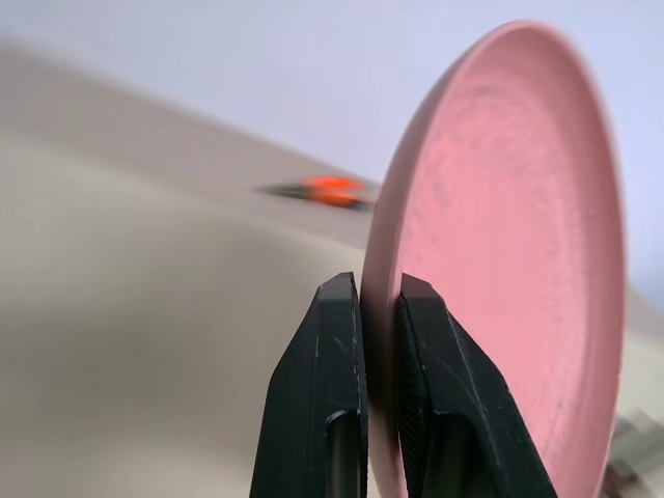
Measure the straight-line distance from the spot at 521,184 to the spot at 405,183. Answer in centimetres.
Answer:
11.4 centimeters
Tell me how far into the scene the spot at 521,184 sits, measured from the camera. Answer in centimetres.
Answer:
17.6 centimeters
depth from camera for the spot at 443,360
Answer in centimetres.
Answer:
6.7 centimeters
